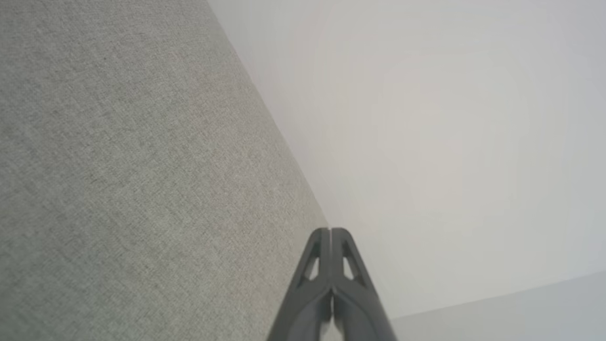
| camera-to-point (x=278, y=282) distance | 27.1 cm |
| point (x=216, y=62) distance from viewpoint | 34.0 cm |
| point (x=141, y=321) depth | 16.7 cm |
| point (x=278, y=282)–point (x=89, y=9) distance | 23.4 cm |
| camera range to point (x=98, y=117) | 18.9 cm |
